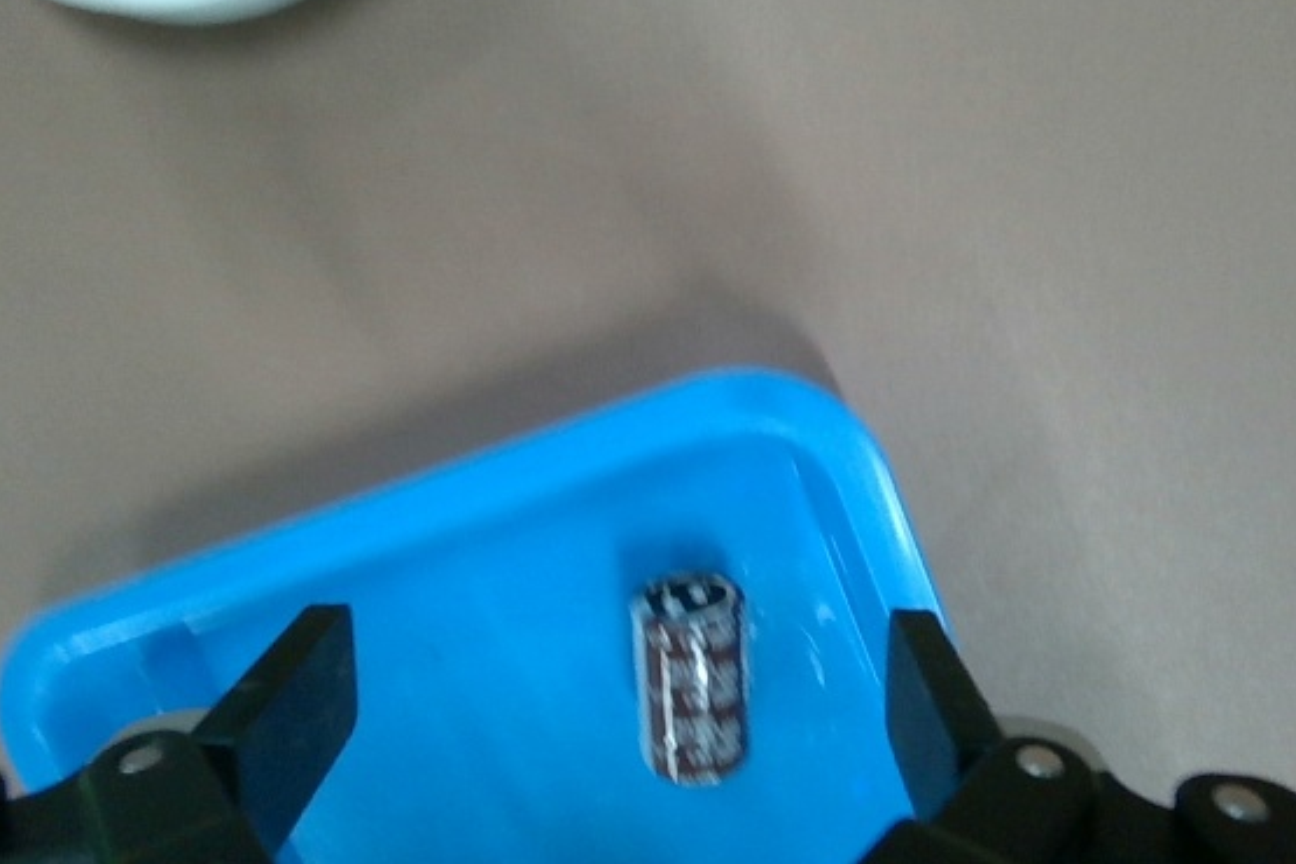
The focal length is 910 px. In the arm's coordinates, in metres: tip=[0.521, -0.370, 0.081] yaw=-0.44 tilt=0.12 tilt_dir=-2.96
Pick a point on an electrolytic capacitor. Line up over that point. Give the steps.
Electrolytic capacitor: at (687, 615)
Spot straight below the gripper: (672, 490)
Gap right in the picture ~ 0.006 m
Gap up in the picture ~ -0.025 m
Picture right, in the arm's axes = (cos(yaw), sin(yaw)) = (cos(-0.44), sin(-0.44)) = (0.905, -0.426)
Picture up, in the arm's axes = (-sin(yaw), cos(yaw)) = (0.426, 0.905)
Move = gap right * picture right + gap up * picture up = 0.006 * (0.905, -0.426) + (-0.025) * (0.426, 0.905) = (-0.005, -0.025) m
New position = tip + move = (0.521, -0.370) + (-0.005, -0.025) = (0.516, -0.395) m
Length of the move = sqrt((-0.005)**2 + (-0.025)**2) = 0.025 m
Already lined up (within 0.02 m)? 0.025 >= 0.02, so no
